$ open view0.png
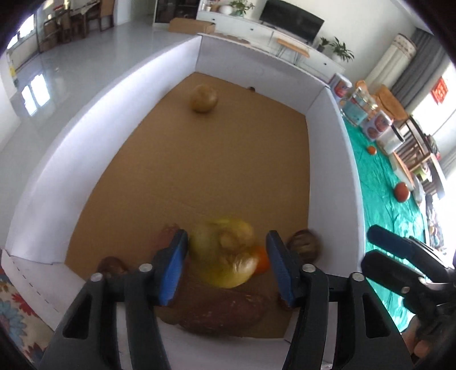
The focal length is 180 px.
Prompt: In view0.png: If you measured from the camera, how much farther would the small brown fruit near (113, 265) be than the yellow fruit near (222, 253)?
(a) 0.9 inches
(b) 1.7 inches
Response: (b)

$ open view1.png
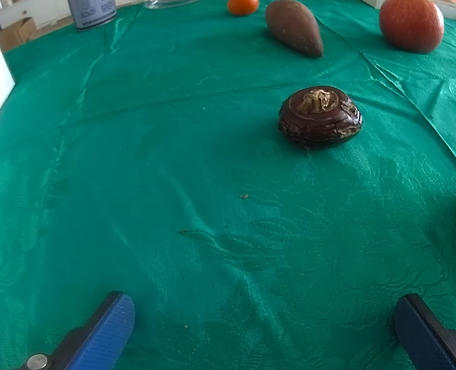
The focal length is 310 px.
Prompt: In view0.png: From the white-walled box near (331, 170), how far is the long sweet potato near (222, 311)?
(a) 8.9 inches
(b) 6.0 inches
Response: (a)

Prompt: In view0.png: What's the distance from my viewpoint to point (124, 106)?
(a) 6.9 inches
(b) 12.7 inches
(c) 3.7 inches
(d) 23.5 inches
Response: (a)

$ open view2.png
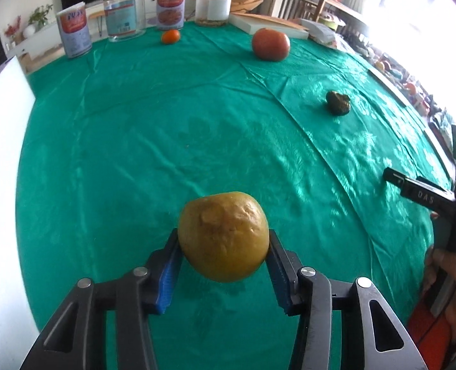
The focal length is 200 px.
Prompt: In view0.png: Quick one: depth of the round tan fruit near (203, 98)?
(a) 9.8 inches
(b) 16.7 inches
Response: (a)

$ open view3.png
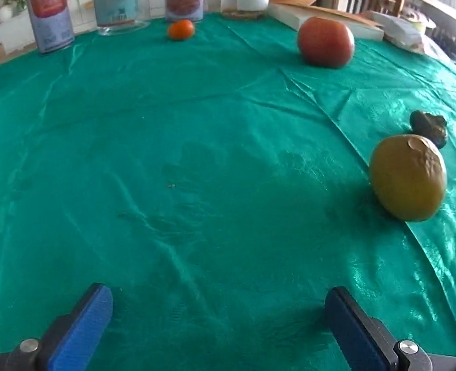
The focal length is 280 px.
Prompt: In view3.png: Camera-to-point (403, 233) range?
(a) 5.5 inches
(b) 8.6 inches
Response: (a)

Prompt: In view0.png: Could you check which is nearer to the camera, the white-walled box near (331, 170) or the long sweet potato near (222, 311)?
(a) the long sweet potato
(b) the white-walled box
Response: (a)

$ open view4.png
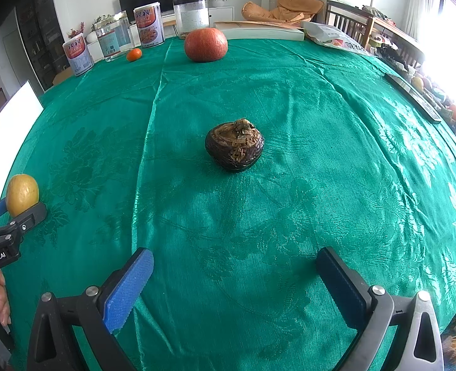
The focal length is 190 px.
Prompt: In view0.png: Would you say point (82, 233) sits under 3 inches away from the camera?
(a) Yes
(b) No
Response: (b)

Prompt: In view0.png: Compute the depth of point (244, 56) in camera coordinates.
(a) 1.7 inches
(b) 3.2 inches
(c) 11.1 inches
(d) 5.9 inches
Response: (c)

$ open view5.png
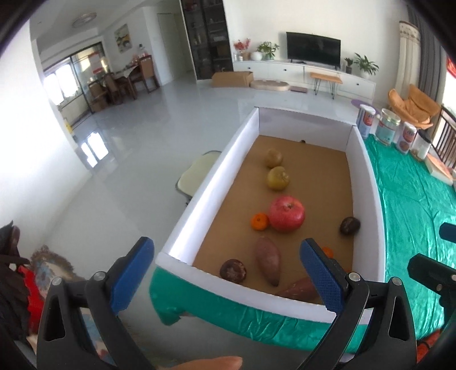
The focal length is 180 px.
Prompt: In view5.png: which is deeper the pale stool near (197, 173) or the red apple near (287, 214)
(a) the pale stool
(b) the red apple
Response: (a)

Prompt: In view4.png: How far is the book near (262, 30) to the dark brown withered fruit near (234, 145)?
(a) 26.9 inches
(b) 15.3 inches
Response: (b)

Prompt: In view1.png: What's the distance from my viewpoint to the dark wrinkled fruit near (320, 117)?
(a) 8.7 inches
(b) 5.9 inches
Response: (b)

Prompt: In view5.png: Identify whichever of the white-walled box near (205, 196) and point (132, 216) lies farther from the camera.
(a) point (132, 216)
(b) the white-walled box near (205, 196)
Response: (a)

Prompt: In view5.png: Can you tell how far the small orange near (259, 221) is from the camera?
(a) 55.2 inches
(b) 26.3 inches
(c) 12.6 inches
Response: (c)

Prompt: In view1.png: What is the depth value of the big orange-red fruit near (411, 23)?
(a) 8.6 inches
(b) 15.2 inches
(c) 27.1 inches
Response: (a)

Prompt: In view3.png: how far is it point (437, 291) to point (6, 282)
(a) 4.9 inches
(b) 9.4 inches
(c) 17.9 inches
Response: (b)

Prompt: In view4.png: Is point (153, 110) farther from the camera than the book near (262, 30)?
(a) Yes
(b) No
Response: (b)

